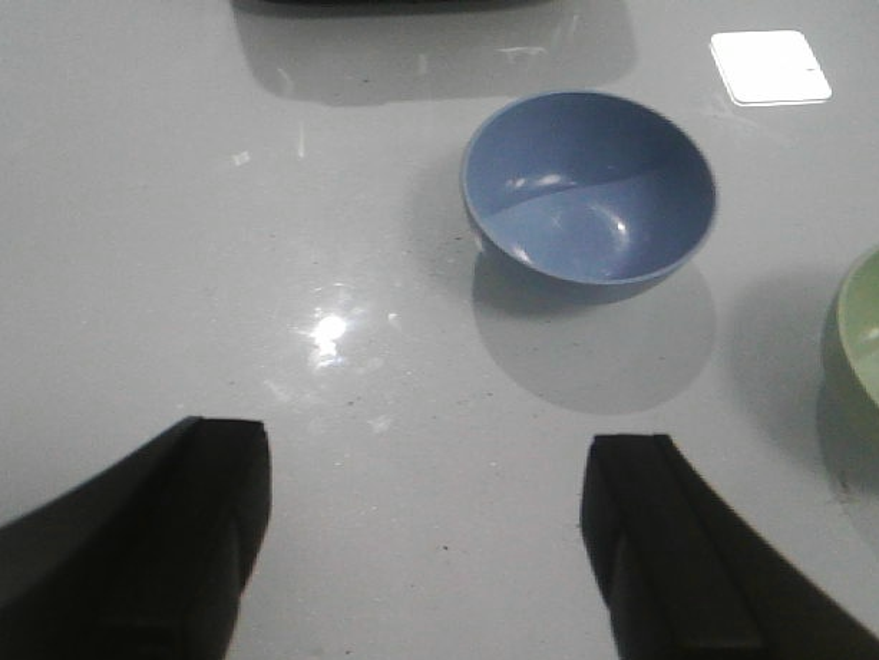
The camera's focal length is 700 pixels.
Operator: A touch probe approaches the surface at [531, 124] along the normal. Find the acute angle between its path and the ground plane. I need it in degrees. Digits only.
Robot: 20
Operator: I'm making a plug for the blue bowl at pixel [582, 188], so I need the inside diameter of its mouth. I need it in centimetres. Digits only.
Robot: 12.8
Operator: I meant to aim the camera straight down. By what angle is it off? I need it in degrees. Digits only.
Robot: 31
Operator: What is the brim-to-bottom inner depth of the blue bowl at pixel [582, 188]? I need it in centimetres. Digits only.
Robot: 5.2
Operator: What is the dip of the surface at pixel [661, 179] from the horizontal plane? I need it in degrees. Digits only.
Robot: 62
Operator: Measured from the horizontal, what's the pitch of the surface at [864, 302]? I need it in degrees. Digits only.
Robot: 65
